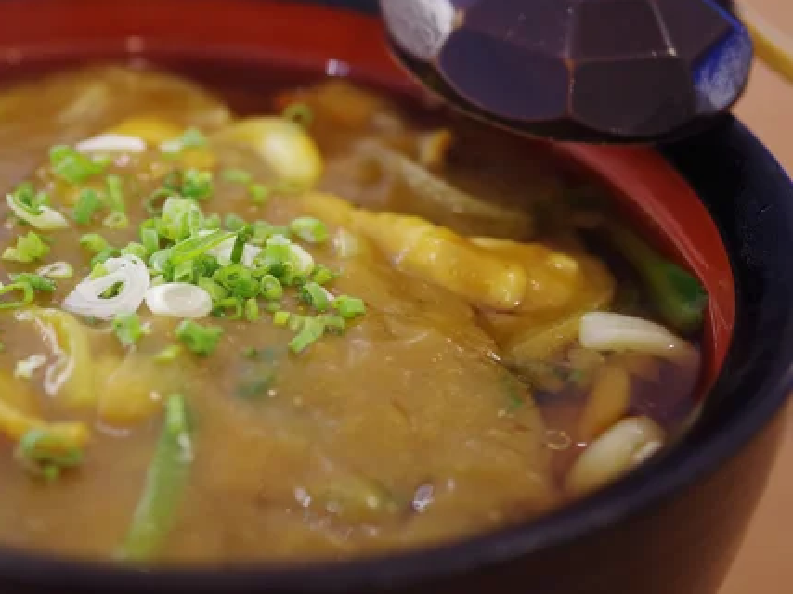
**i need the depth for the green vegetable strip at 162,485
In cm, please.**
about 23.5 cm

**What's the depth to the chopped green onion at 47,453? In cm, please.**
about 23.7 cm

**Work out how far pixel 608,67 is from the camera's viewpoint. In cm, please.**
about 29.4 cm

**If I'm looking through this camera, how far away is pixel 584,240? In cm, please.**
about 31.5 cm

